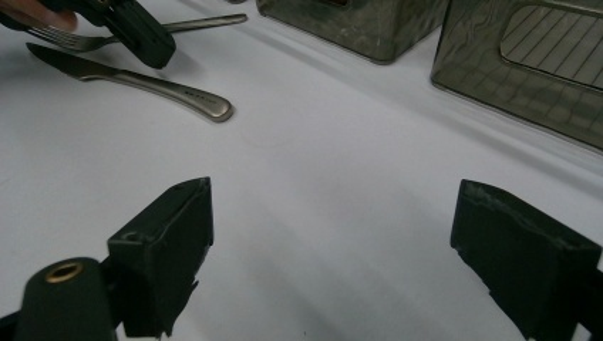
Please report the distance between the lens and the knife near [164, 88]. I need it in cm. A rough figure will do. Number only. 22
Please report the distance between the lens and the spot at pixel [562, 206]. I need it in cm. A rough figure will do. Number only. 14
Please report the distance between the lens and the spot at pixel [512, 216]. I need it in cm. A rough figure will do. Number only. 7
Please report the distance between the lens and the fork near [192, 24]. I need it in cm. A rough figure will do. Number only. 28
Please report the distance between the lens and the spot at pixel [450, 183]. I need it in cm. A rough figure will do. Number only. 15
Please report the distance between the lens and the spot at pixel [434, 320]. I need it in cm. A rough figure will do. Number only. 12
